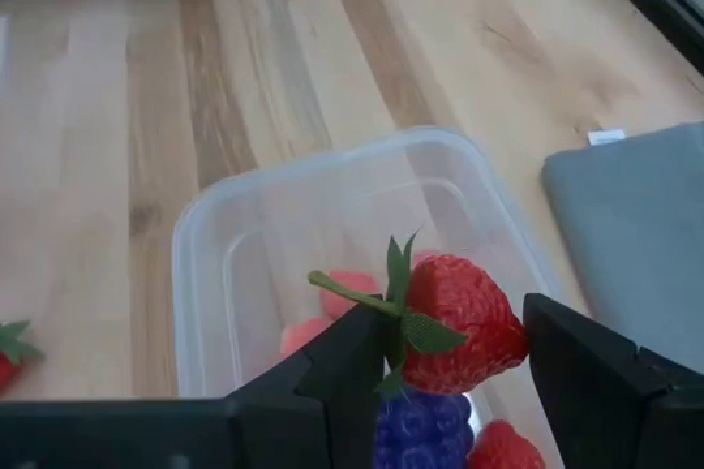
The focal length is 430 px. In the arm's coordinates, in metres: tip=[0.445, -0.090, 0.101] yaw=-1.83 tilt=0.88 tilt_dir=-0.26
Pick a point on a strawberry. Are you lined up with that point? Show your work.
Strawberry: at (453, 327)
Where the gripper would land if it went straight down: (456, 309)
Offset right in the image ≈ -0.002 m
Offset up in the image ≈ -0.008 m
Image right, in the arm's axes = (cos(yaw), sin(yaw)) = (cos(-1.83), sin(-1.83)) = (-0.256, -0.967)
Image up, in the arm's axes = (-sin(yaw), cos(yaw)) = (0.967, -0.256)
Move = offset right × image right + offset up × image up = -0.002 × (-0.256, -0.967) + (-0.008) × (0.967, -0.256) = (-0.007, 0.004) m
Goal = tip + move = (0.445, -0.090) + (-0.007, 0.004) = (0.438, -0.086) m
Length of the move = √((-0.007)² + 0.004²) = 0.008 m
Lined up (within 0.02 m)? 0.008 < 0.02, so yes
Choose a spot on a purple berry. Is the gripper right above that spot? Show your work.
Purple berry: at (425, 437)
Where the gripper would land if it went straight down: (456, 309)
Offset right in the image ≈ -0.007 m
Offset up in the image ≈ -0.026 m
Image right, in the arm's axes = (cos(yaw), sin(yaw)) = (cos(-1.83), sin(-1.83)) = (-0.256, -0.967)
Image up, in the arm's axes = (-sin(yaw), cos(yaw)) = (0.967, -0.256)
Move = offset right × image right + offset up × image up = -0.007 × (-0.256, -0.967) + (-0.026) × (0.967, -0.256) = (-0.023, 0.013) m
Goal = tip + move = (0.445, -0.090) + (-0.023, 0.013) = (0.422, -0.077) m
Length of the move = √((-0.023)² + 0.013²) = 0.026 m
Lined up (within 0.02 m)? 0.026 ≥ 0.02, so no
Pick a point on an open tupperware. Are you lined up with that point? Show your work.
Open tupperware: at (245, 262)
Where the gripper would land if it went straight down: (456, 309)
Offset right in the image ≈ -0.108 m
Offset up in the image ≈ 0.069 m
Image right, in the arm's axes = (cos(yaw), sin(yaw)) = (cos(-1.83), sin(-1.83)) = (-0.256, -0.967)
Image up, in the arm's axes = (-sin(yaw), cos(yaw)) = (0.967, -0.256)
Move = offset right × image right + offset up × image up = -0.108 × (-0.256, -0.967) + 0.069 × (0.967, -0.256) = (0.094, 0.087) m
Goal = tip + move = (0.445, -0.090) + (0.094, 0.087) = (0.539, -0.003) m
Length of the move = √(0.094² + 0.087²) = 0.128 m
Lined up (within 0.02 m)? 0.128 ≥ 0.02, so no
